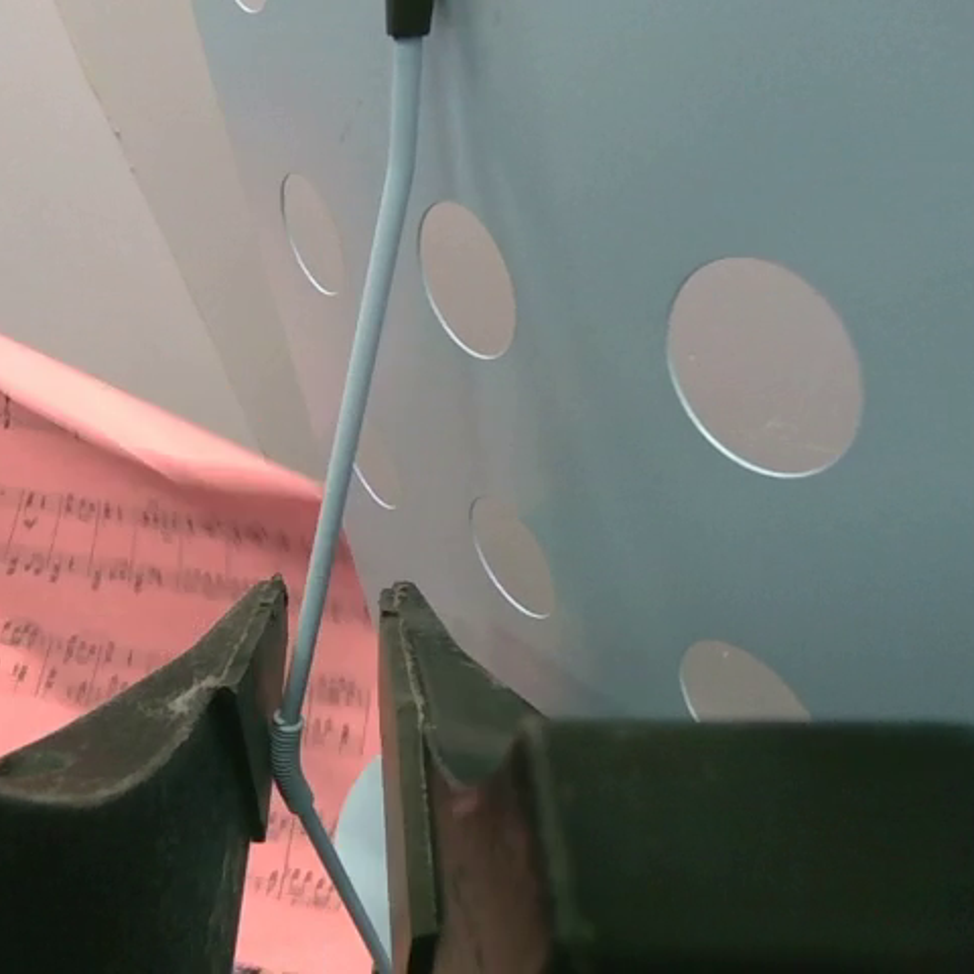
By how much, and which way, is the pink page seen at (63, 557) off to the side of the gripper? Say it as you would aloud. Left: ten centimetres.
